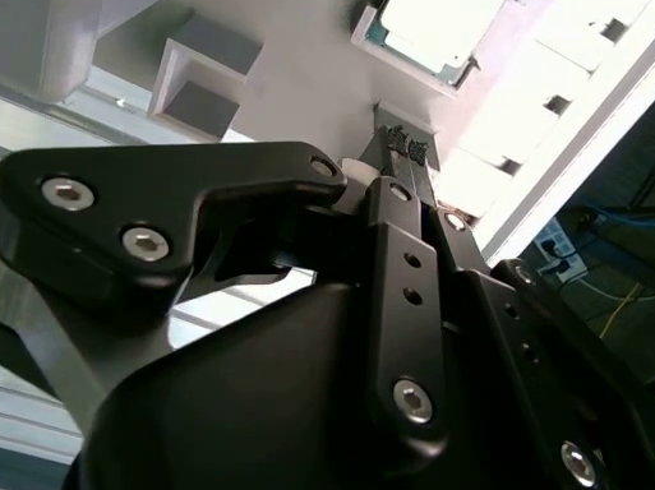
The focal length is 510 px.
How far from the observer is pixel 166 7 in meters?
0.233

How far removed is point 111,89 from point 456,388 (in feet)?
0.797

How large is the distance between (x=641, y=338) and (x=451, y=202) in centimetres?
147.6

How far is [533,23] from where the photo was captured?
222mm

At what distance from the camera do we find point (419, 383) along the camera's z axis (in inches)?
2.86

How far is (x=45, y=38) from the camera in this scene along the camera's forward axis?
103mm

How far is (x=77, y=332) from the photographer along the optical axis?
73 millimetres

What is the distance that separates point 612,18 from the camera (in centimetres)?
22.4

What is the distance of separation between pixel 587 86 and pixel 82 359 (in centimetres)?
25.4

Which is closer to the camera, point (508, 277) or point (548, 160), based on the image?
point (508, 277)

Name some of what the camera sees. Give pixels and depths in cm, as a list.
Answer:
- grey holder plate (295,27): 23.2 cm

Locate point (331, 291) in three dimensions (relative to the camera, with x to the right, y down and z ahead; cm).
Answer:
(0.1, 0.9, 9.3)

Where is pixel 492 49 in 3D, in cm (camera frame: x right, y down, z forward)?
(7.6, -9.0, 23.0)

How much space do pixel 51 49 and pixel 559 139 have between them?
0.237 metres

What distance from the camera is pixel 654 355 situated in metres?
1.484

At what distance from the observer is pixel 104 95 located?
265 mm

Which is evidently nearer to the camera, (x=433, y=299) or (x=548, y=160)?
(x=433, y=299)

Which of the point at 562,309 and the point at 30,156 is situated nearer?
the point at 30,156
